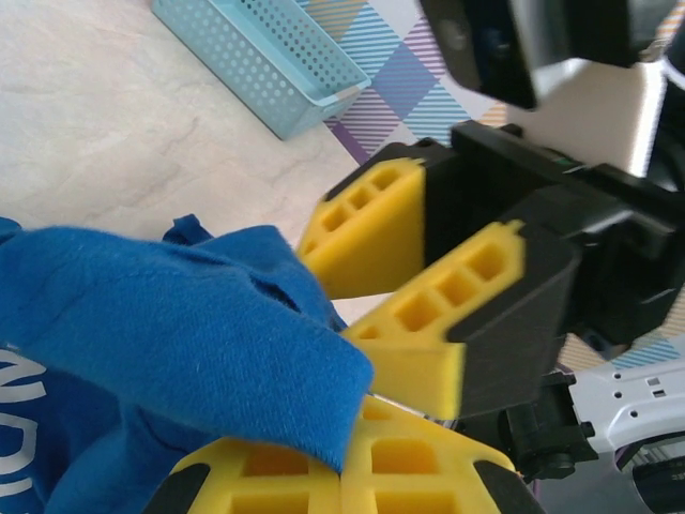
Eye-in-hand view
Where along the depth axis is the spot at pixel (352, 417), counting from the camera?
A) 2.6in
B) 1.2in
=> A
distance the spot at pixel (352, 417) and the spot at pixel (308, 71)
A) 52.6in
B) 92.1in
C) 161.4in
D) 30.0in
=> D
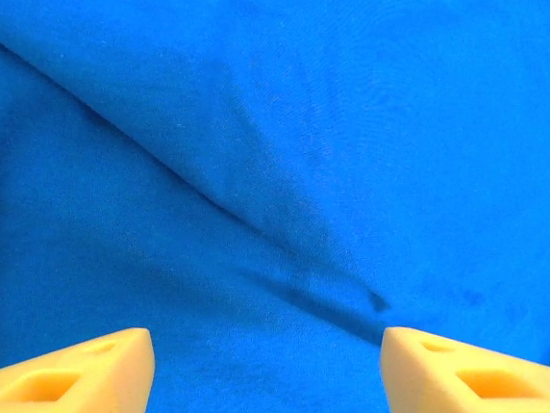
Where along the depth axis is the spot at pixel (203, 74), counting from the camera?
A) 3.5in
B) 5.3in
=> B
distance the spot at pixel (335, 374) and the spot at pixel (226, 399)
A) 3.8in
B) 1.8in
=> B
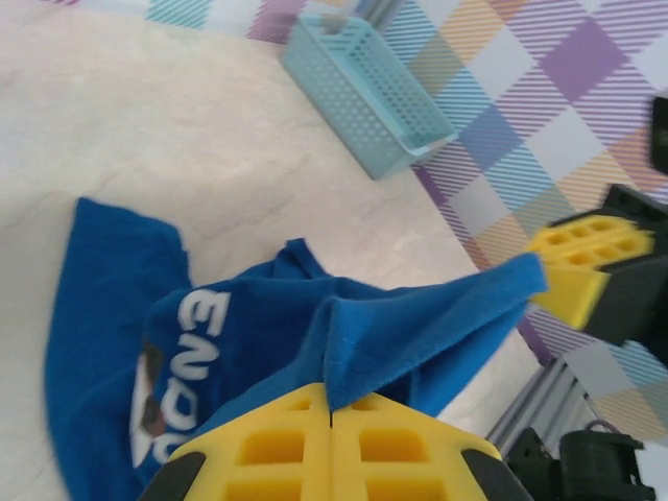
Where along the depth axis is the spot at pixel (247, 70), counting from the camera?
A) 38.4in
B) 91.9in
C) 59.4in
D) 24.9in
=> D
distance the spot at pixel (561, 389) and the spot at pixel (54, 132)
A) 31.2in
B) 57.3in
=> A
